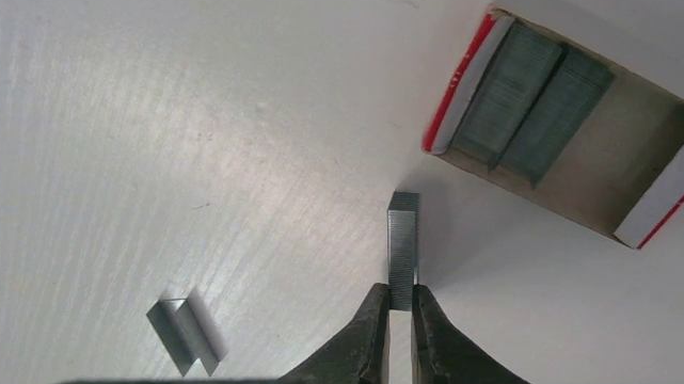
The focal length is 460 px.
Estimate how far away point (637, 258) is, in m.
0.140
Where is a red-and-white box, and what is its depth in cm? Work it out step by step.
Location: (649, 144)
Endpoints: (546, 207), (631, 37)
Apparent span = √((631 − 546)² + (207 − 37)²) = 190 px
Real span ≈ 4.6 cm
Depth = focal length × real span / apparent span = 460 × 4.6 / 190 = 11.1 cm
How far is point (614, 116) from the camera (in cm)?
11.4
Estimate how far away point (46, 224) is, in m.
0.157
